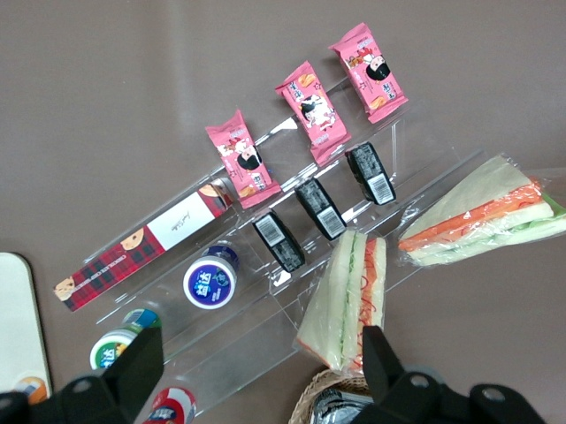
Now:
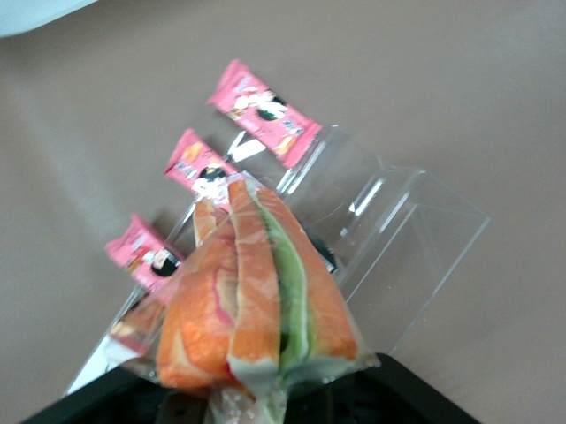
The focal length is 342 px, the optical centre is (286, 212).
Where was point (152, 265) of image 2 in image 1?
[240, 155]
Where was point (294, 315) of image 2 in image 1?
moved
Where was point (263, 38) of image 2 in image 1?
[382, 16]
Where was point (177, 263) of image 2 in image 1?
[259, 161]
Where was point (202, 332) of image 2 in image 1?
moved
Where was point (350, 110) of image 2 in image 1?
[426, 100]
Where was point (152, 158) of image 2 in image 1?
[259, 76]
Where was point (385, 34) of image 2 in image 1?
[475, 52]
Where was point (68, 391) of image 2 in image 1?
[117, 238]
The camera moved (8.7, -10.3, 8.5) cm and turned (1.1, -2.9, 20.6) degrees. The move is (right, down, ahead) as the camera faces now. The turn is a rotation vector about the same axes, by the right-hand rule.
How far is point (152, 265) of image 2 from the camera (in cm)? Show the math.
Same point in image 1: (240, 155)
Lens distortion: small
Without the rotation = (240, 155) rotated by (-1.1, 2.9, -20.6) degrees = (241, 179)
Parallax in x = 241 − 152 = 89 px
Pixels from centre = 241 − 286 = -45 px
Depth = (focal length × move right − pixels from centre × move ahead) ÷ parallax = (342 × 8.7 − (-45) × 8.5) ÷ 89 = (2975.4 − (-382.5)) ÷ 89 = 3357.9 ÷ 89 = 37.7 cm
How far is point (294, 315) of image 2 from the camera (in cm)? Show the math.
Same point in image 1: it moved, so can't triangulate
Estimated depth ≈ 8.6 cm
